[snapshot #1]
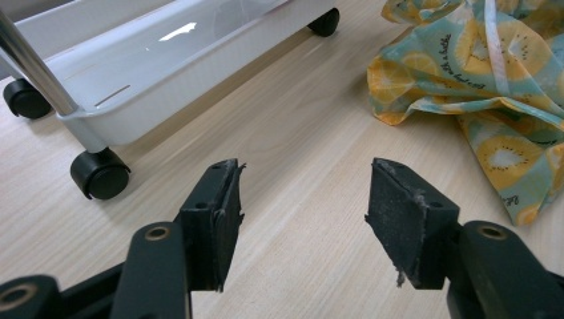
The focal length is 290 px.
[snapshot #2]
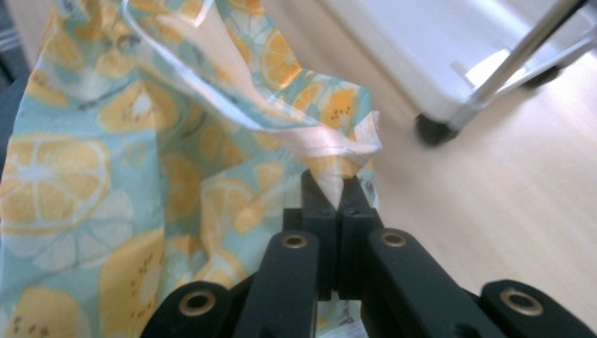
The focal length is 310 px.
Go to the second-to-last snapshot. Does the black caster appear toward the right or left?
left
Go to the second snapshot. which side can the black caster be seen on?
right
